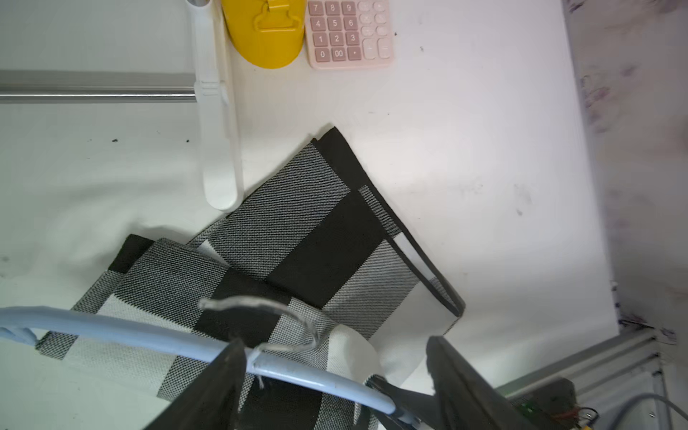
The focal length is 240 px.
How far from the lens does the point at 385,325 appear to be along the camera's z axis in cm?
31.8

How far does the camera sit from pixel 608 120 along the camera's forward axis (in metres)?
0.466

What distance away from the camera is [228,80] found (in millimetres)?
269

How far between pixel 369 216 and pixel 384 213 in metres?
0.021

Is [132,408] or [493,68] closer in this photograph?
[132,408]

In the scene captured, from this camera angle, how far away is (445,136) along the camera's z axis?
0.359 metres

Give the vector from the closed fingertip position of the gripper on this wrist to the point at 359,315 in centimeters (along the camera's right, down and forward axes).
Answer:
(2.5, 7.4, 21.5)

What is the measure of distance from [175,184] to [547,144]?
55.9 centimetres

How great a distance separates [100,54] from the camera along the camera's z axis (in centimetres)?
26.1

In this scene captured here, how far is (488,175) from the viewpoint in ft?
1.229

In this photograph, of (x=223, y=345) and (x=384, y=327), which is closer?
(x=223, y=345)

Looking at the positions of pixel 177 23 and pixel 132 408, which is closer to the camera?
pixel 132 408

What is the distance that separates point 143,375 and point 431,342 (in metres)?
0.269

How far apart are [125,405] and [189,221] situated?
0.193m

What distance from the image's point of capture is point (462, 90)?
0.369m

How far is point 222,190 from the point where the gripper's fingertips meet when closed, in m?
0.205

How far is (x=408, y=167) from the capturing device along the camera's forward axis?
1.125 feet

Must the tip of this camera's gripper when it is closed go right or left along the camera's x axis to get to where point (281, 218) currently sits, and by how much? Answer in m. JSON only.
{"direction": "left", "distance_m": 0.070}

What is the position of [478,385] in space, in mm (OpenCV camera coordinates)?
(39, 46, 68)

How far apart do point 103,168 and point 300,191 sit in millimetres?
210

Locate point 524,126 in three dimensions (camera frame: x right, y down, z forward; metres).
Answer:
(0.305, -0.132, 0.395)

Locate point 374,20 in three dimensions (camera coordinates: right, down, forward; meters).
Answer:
(0.046, -0.239, 0.320)

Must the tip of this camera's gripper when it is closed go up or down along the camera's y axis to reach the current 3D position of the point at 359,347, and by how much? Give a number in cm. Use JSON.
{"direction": "down", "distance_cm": 9.7}

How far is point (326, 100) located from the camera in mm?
320

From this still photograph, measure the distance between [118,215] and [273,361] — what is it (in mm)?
238

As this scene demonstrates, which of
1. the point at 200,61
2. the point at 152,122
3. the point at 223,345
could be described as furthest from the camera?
the point at 152,122

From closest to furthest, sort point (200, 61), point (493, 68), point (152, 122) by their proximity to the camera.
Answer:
1. point (200, 61)
2. point (152, 122)
3. point (493, 68)
